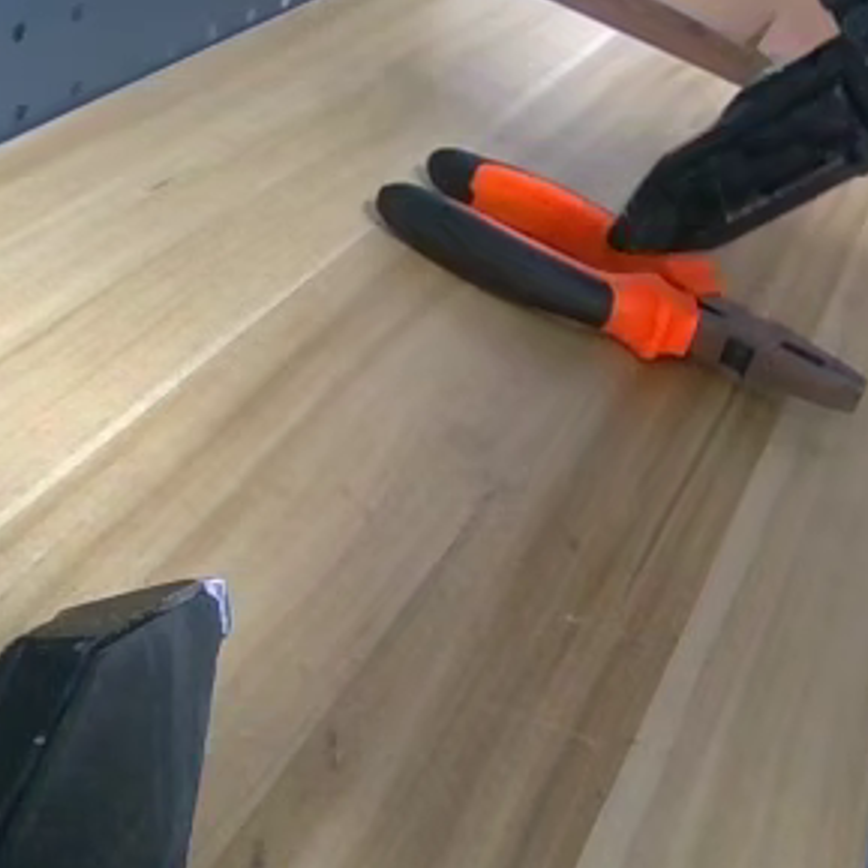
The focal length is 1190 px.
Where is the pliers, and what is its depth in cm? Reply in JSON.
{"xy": [500, 226], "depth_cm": 35.4}
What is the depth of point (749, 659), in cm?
27.9
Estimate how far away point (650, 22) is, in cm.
101.9
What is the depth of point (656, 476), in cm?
31.8
